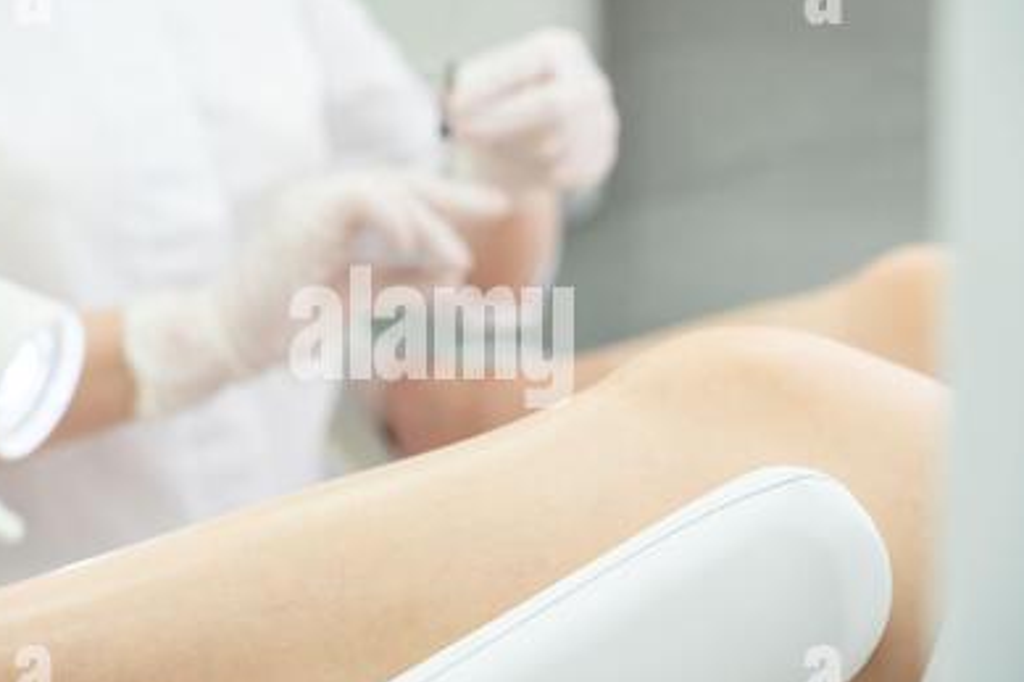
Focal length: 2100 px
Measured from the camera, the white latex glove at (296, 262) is 109.2 cm away.
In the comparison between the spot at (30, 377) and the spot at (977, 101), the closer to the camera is the spot at (977, 101).
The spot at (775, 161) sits 102.1 cm from the camera.
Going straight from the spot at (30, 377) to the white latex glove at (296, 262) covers 17.6 cm.
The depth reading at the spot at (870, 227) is 101.2 cm.
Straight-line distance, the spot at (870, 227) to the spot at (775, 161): 5.6 cm.
